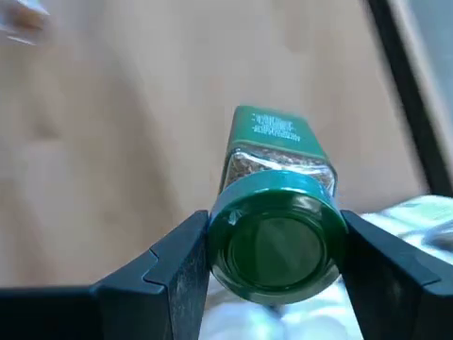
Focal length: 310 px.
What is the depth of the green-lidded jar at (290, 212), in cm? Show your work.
True span ~ 3.8 cm
Edges: (218, 195), (346, 226)
Span in the image = sqrt((346 - 218)**2 + (226 - 195)**2) = 132 px
Distance from the camera = focal length * true span / span in the image = 310 * 3.8 / 132 = 8.9 cm
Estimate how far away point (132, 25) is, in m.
0.252
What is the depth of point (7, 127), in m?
0.299
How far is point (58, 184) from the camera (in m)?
0.299
